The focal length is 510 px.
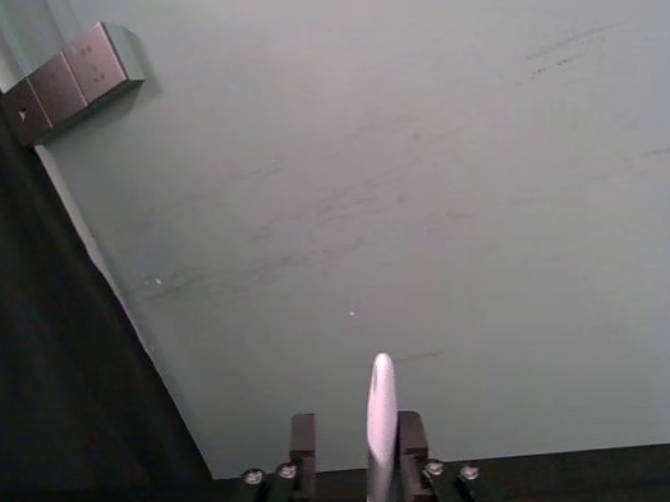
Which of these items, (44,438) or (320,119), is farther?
(44,438)

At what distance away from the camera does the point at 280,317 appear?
2.658ft

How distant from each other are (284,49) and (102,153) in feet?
1.222

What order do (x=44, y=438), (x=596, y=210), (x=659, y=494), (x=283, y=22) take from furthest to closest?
(x=44, y=438) > (x=283, y=22) > (x=596, y=210) > (x=659, y=494)

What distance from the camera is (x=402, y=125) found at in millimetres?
649

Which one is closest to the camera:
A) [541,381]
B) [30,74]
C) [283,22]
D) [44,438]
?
[283,22]

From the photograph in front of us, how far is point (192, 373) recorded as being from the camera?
922mm

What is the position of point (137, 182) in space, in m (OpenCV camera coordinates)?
(-0.326, -0.114, 0.821)

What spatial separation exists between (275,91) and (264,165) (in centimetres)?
10.7

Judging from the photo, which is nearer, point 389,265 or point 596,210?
point 596,210

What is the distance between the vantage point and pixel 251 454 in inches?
36.87

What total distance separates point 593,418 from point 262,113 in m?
0.621

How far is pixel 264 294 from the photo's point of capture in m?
0.807

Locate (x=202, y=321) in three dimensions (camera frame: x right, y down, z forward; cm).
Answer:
(-23.0, 12.2, 87.1)

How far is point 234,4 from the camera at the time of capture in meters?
0.668

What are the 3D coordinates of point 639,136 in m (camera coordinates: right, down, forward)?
(0.341, -0.129, 0.567)

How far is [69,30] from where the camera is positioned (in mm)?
762

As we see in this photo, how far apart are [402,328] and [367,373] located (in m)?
0.100

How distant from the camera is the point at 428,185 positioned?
2.176 feet

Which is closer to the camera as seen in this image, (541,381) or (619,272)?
(619,272)

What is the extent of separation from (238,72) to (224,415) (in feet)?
1.988

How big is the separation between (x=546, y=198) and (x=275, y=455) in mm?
643

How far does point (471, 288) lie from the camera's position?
68.8cm
